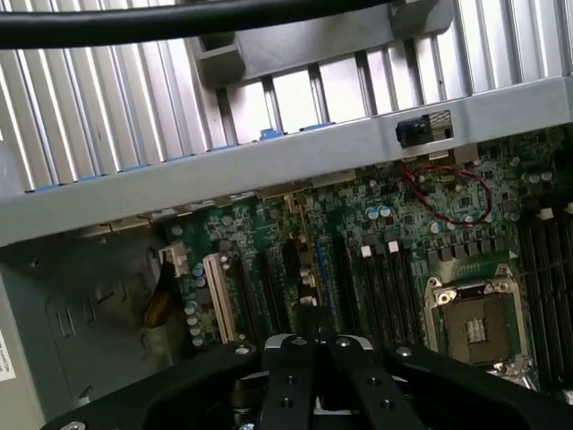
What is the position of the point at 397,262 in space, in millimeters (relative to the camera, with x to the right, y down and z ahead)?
(88, 34, 276)

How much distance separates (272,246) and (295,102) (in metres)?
0.120

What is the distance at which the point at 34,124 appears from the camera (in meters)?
0.301

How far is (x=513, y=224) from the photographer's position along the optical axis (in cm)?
27.2

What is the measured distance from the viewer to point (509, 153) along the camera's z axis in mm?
268

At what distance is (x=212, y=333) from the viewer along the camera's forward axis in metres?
0.291

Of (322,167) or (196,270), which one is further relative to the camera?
(196,270)

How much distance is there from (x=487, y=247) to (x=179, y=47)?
295 mm

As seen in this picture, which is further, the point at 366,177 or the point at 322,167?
the point at 366,177

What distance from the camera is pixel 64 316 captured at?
0.557ft

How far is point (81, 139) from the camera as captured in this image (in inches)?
11.83

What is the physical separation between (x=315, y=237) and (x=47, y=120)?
0.251m

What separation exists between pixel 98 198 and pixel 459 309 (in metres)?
0.269

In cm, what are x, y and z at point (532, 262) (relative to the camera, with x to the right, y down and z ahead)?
(19.4, 3.5, 27.4)

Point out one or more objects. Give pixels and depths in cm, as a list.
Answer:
- motherboard (385,242): 27.6 cm

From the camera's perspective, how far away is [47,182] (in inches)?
11.99

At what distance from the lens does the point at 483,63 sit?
28.2cm

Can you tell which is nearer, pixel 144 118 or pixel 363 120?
pixel 363 120
